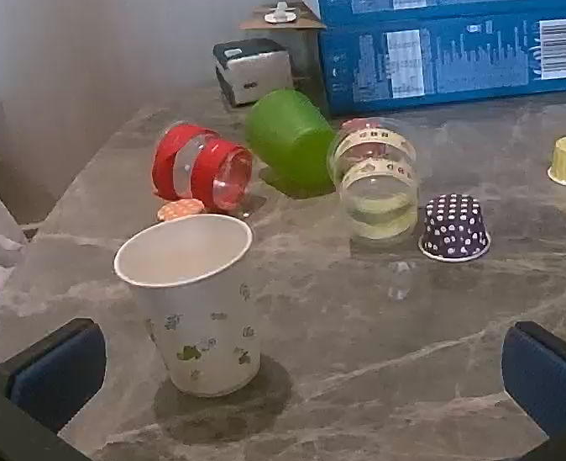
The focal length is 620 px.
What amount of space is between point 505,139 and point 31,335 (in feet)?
1.45

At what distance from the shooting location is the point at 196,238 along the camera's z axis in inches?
13.09

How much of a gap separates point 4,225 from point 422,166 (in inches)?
26.19

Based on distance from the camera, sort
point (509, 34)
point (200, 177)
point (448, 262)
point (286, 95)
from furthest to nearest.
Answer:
1. point (509, 34)
2. point (286, 95)
3. point (200, 177)
4. point (448, 262)

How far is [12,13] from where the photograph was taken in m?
0.87

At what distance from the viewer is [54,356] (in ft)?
0.36

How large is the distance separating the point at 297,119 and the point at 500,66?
11.07 inches

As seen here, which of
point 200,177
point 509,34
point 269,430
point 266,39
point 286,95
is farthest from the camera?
point 266,39

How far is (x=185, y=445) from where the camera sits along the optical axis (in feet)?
0.95

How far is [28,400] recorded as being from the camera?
100 millimetres

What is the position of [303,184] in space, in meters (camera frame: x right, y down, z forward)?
(0.017, -0.038, 0.526)

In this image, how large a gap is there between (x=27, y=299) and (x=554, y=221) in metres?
0.39

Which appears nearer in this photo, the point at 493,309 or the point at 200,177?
the point at 493,309

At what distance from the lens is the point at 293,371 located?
0.33 m

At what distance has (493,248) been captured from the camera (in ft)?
1.31

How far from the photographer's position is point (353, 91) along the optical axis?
68.0 centimetres

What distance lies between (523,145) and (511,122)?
66 millimetres

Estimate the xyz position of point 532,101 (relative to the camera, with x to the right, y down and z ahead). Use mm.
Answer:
(275, -139, 642)

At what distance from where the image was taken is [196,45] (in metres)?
0.90

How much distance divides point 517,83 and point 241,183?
0.36 meters

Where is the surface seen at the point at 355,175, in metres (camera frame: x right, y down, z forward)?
(0.048, -0.036, 0.413)

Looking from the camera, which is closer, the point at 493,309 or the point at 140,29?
the point at 493,309

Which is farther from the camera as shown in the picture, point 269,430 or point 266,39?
point 266,39
